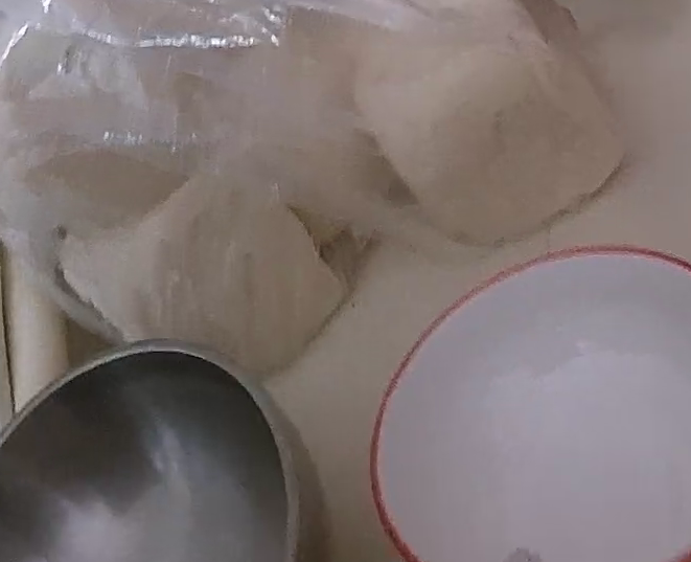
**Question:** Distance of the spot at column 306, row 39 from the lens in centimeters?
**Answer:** Approximately 20.9 centimetres

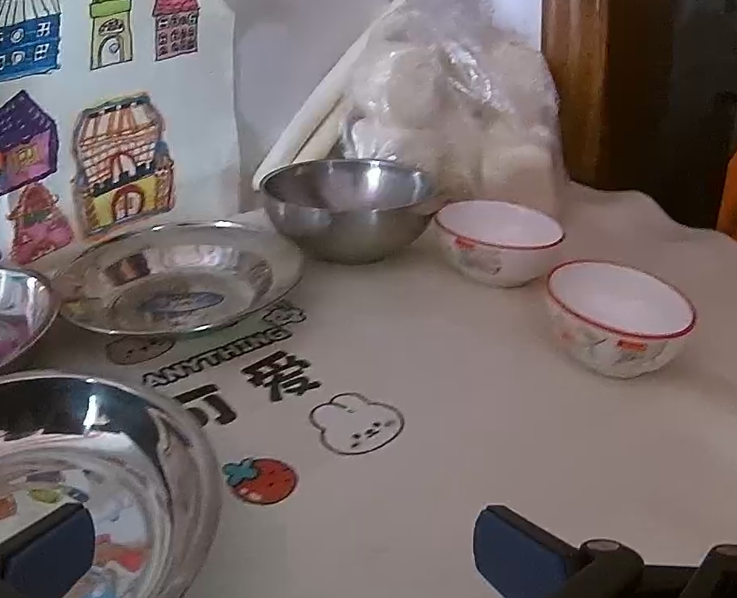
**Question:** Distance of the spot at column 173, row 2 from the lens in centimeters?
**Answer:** Approximately 38.6 centimetres

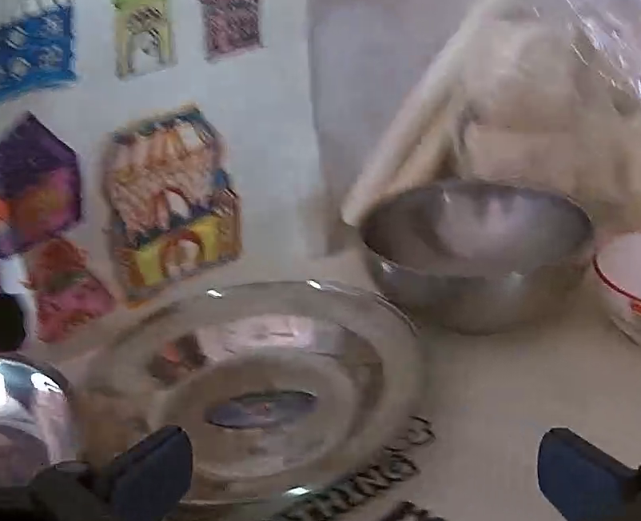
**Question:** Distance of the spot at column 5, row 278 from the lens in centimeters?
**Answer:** Approximately 26.4 centimetres

